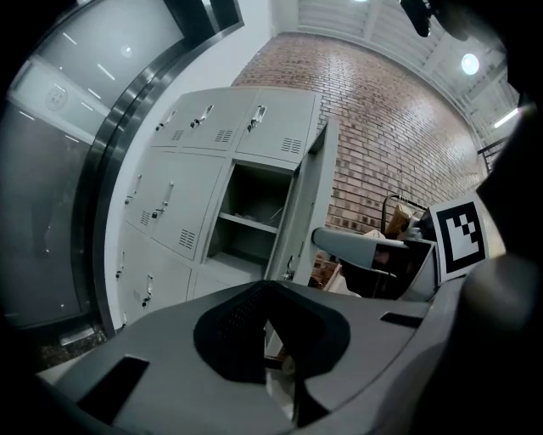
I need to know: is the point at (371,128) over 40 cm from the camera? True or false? True
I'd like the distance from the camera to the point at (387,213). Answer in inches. 31.0 in
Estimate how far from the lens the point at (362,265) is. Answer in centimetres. 10.1 cm
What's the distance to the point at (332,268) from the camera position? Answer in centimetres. 78.5 cm
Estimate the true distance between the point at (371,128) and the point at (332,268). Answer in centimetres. 129.9 cm
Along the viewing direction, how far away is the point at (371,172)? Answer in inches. 33.0 in
